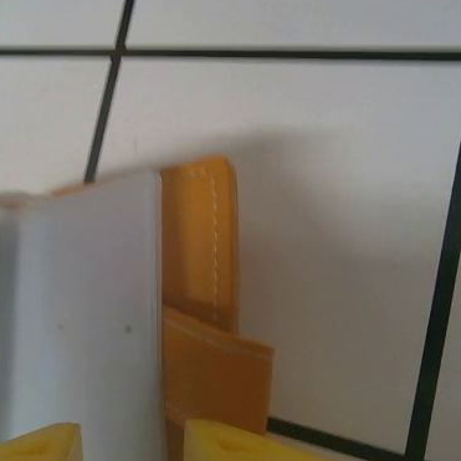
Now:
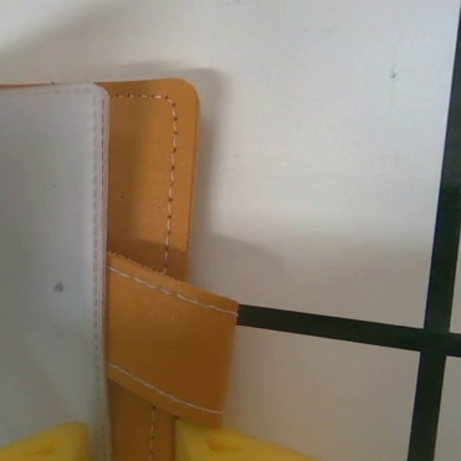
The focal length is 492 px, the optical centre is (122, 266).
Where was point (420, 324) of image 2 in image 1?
[402, 451]
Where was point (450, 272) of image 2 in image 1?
[427, 416]
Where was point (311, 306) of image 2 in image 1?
[323, 425]
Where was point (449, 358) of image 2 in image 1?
out of view
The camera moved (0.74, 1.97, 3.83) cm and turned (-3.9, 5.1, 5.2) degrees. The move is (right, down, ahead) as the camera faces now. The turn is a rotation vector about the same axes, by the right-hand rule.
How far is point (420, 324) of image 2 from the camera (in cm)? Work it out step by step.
Match in image 1: (402, 451)
Lens distortion: small
Without the rotation = (402, 451) rotated by (3.9, -5.1, -5.2) degrees = (355, 384)
Parallax in x = 355 - 420 = -65 px
Pixels from centre = 355 - 122 = 233 px
Depth = (focal length * move right - pixels from centre * move ahead) / parallax = (492 * 0.74 - 233 * 3.83) / (-65) = (364.08 - 892.39) / (-65) = -528.31 / (-65) = 8.1 cm
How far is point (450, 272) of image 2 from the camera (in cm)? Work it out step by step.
Match in image 1: (427, 416)
Lens distortion: small
Without the rotation = (427, 416) rotated by (3.9, -5.1, -5.2) degrees = (375, 349)
Parallax in y = 349 - 272 = 77 px
Pixels from centre = 349 - 266 = 83 px
Depth = (focal length * move down - pixels from centre * move ahead) / parallax = (492 * 1.97 - 83 * 3.83) / 77 = (969.24 - 317.89) / 77 = 651.35 / 77 = 8.5 cm
